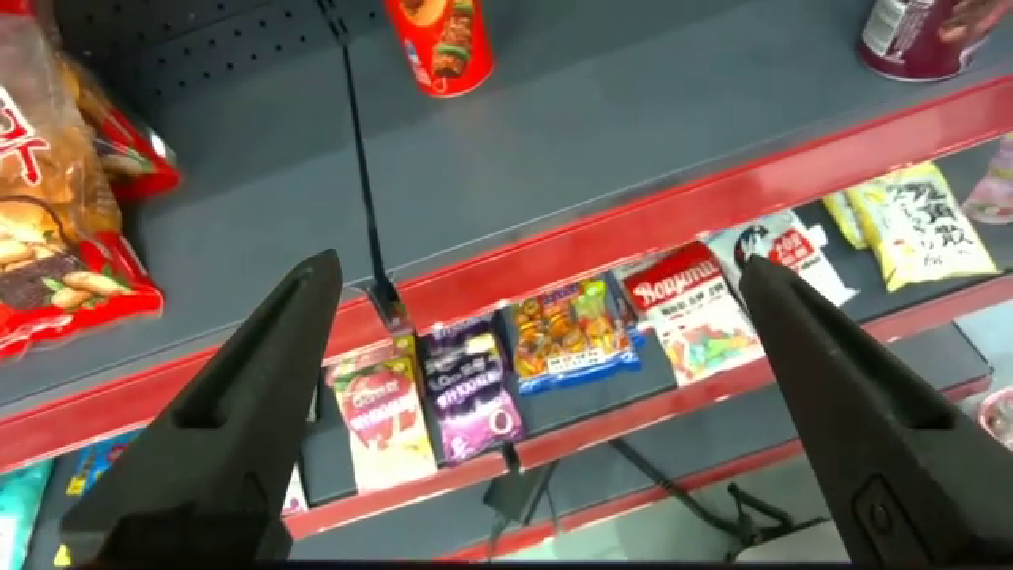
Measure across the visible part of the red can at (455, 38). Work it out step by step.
Real size ~ 6.1 cm
Edge pixels: (405, 52), (485, 31)
Size in the image = sqrt((485 - 405)**2 + (52 - 31)**2) = 83 px
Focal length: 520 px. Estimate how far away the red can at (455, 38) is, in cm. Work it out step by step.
Depth = focal length * real size / size in the image = 520 * 6.1 / 83 = 38.2 cm
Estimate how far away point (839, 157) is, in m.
0.32
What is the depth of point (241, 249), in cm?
36.6
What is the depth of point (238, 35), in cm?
46.3
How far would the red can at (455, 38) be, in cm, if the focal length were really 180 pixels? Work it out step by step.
Depth = focal length * real size / size in the image = 180 * 6.1 / 83 = 13.2 cm
